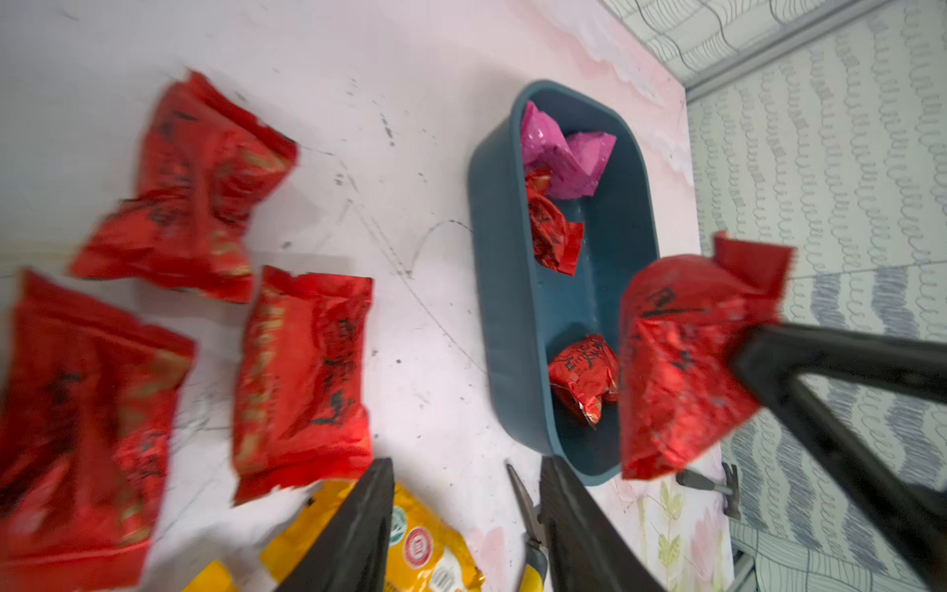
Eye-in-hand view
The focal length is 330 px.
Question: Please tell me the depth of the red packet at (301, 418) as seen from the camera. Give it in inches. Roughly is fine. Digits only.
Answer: 6

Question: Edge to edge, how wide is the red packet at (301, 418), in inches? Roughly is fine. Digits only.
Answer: 2

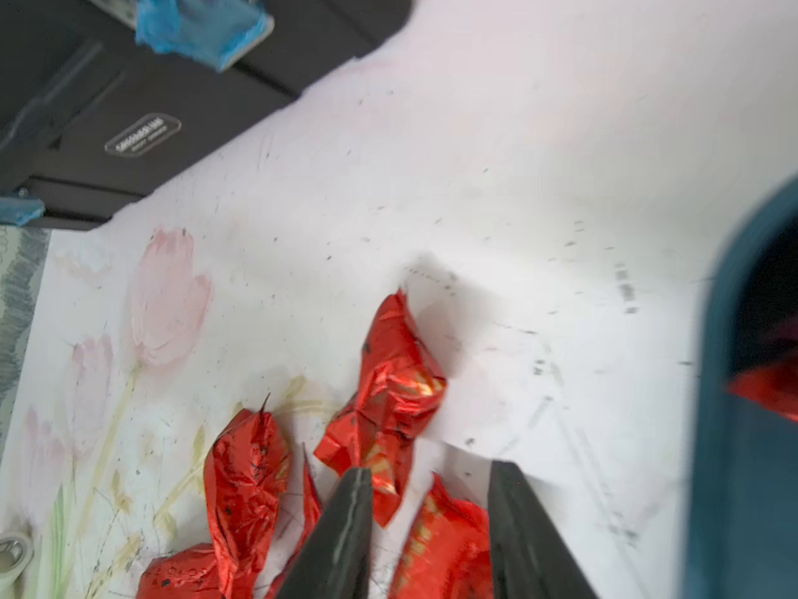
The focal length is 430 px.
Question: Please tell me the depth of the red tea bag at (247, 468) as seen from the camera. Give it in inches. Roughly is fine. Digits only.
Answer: 9

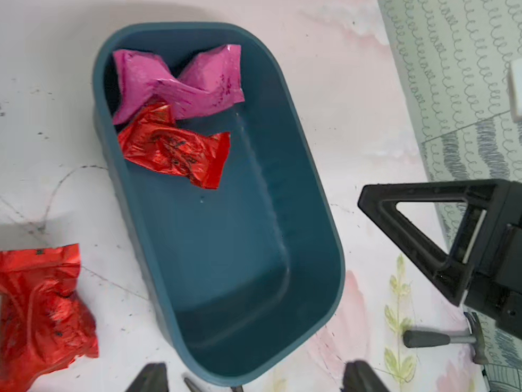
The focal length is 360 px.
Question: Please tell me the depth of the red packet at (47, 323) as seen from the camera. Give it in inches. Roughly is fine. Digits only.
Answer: 8

